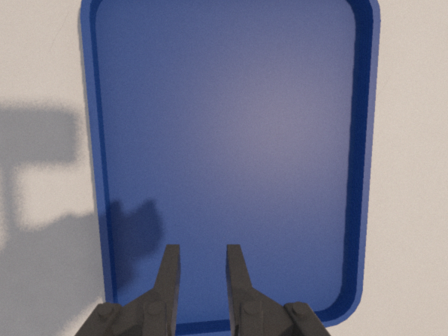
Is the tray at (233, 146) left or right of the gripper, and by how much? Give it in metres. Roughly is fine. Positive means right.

+0.02

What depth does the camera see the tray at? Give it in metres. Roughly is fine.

0.22

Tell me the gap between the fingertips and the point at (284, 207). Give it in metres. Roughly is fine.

0.13

